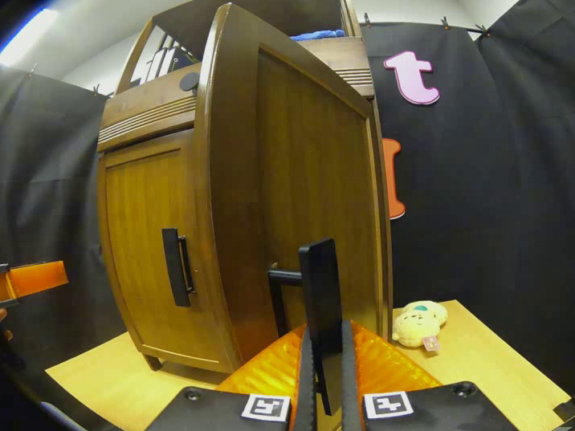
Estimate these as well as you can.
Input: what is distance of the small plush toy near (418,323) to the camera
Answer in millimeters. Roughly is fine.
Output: Maybe 571 millimeters.
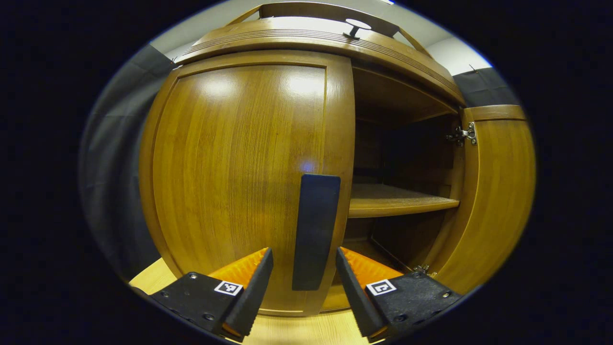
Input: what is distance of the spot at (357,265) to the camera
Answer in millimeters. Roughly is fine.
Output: Maybe 93 millimeters.
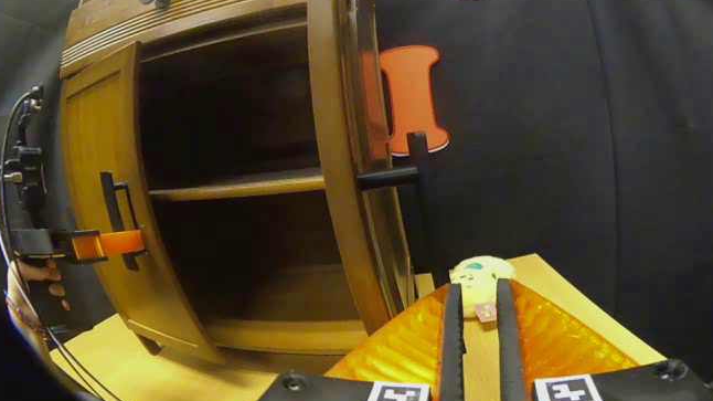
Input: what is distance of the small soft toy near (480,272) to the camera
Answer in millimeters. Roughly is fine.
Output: Maybe 735 millimeters.
